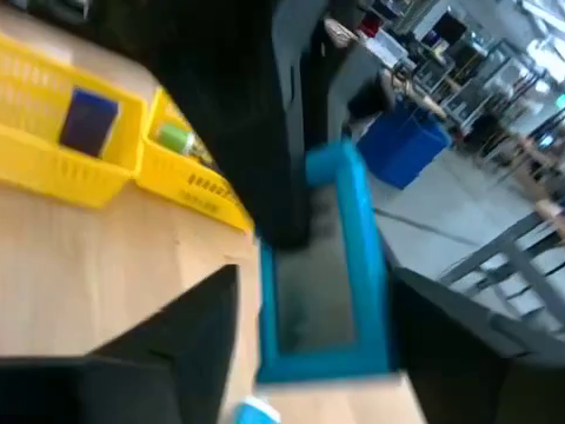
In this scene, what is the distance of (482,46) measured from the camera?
477.9 centimetres

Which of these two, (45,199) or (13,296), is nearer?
(13,296)

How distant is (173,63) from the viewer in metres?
0.12

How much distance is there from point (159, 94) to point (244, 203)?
11.81 inches

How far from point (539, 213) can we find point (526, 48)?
3403mm

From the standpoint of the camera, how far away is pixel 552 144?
4.75m

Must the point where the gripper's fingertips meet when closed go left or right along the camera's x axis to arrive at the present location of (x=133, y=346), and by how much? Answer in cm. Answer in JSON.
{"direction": "left", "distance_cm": 3.2}

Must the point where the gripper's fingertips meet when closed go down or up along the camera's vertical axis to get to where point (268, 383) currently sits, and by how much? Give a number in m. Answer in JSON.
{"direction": "down", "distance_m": 0.027}

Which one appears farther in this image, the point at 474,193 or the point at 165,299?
the point at 474,193

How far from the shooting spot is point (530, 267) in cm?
228.8

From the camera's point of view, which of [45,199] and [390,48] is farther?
[390,48]

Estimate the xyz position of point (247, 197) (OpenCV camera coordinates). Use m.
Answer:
(-0.010, -0.004, 0.109)

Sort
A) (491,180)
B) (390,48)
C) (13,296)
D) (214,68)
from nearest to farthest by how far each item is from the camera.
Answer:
(214,68) < (13,296) < (390,48) < (491,180)

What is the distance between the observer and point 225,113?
4.33 inches

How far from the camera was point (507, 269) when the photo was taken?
272.3 cm

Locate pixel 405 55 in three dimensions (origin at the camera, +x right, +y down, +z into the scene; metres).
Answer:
(0.861, -1.094, 2.681)

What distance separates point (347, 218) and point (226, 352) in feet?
0.15

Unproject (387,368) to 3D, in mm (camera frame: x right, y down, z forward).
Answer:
(24, 36, 87)

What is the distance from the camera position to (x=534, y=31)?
454.3 centimetres

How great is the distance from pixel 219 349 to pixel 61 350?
7.52 inches

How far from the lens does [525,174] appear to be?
16.343 ft

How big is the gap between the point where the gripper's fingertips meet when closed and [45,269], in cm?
21.8

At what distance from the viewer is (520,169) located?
16.364ft

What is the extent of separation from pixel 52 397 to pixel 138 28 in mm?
102

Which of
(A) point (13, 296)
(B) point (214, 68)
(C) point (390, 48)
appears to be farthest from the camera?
(C) point (390, 48)

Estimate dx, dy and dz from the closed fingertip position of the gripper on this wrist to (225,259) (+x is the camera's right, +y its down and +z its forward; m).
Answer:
(-0.062, 0.026, 0.246)

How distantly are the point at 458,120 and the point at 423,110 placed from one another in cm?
255.4
